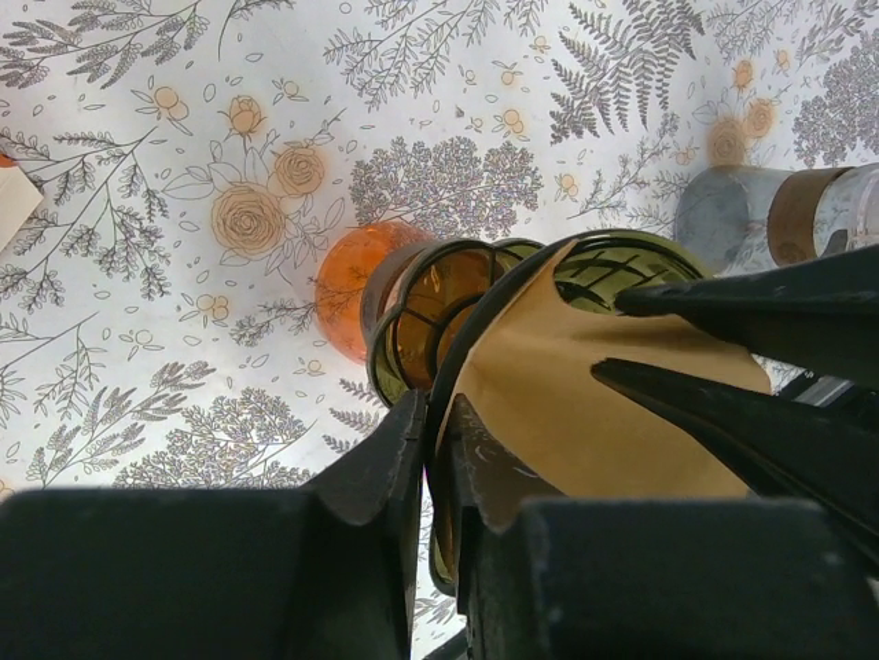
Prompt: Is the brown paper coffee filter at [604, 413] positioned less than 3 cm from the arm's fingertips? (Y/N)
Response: N

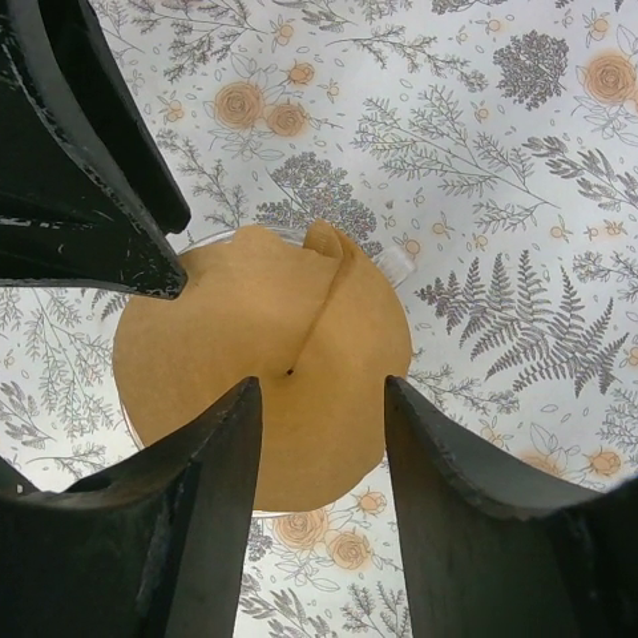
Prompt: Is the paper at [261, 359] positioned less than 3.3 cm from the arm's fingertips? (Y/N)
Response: N

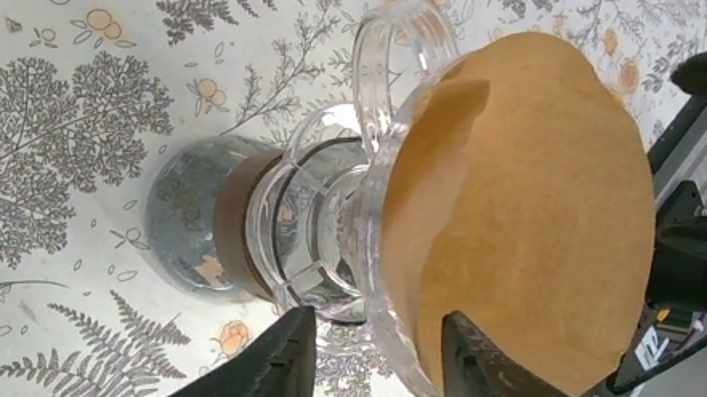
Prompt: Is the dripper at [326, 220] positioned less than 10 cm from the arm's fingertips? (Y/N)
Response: Y

